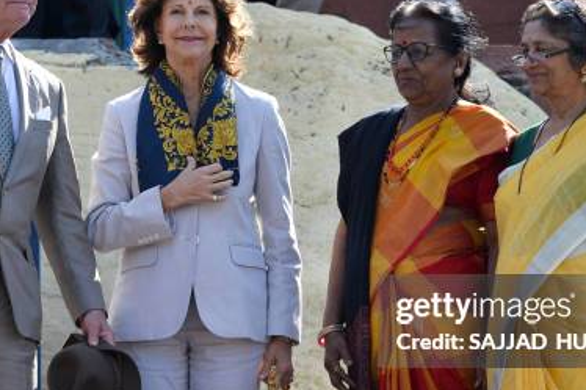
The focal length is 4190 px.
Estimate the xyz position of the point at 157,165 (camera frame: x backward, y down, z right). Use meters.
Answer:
(-11.27, -0.08, -0.36)

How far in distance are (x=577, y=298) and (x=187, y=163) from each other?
3.93 feet

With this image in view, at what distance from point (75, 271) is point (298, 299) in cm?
60

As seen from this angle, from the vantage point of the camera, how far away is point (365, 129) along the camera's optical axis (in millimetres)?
11556

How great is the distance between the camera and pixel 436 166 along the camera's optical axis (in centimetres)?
1116

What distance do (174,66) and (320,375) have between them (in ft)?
7.91

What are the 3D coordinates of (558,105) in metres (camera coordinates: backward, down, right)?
(-10.99, -0.23, 0.70)

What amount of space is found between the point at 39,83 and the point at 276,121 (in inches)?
28.4

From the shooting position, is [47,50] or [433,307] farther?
[47,50]

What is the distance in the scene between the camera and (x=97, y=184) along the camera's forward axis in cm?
1138

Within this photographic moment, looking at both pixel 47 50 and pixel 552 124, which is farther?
pixel 47 50

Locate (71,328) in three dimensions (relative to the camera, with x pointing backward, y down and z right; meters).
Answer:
(-13.93, 0.44, -0.74)

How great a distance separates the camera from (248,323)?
11.0 meters

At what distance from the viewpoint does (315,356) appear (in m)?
13.8

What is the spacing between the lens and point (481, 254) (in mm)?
11250

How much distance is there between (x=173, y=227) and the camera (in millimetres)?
11164

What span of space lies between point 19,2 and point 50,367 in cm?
96

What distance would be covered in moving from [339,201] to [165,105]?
2.11 ft

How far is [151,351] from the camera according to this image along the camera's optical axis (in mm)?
11053

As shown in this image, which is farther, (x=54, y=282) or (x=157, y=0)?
(x=54, y=282)

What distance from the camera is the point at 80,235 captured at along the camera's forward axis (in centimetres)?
1126
